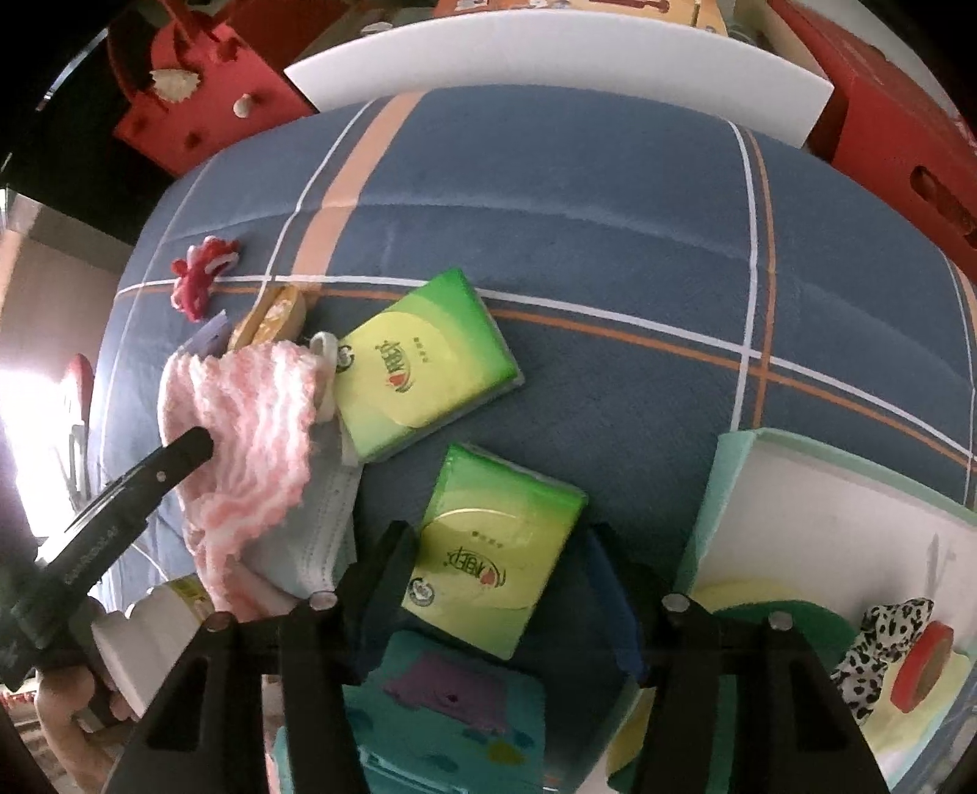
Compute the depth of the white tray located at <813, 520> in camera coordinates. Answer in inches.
Estimated at 4.2in.
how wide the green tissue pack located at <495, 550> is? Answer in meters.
I'd estimate 0.046m.
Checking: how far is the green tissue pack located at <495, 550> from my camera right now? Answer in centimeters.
Around 11.5cm.
